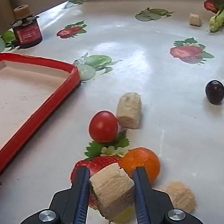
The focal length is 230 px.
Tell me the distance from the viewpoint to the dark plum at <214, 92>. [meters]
~0.255 m
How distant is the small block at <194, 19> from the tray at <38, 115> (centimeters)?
~36.9 cm
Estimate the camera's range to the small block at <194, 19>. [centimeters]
~42.2 cm
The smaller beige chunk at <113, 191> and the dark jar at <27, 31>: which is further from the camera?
the dark jar
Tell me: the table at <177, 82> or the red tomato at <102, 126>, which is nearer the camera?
the red tomato
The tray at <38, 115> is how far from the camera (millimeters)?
~258 mm
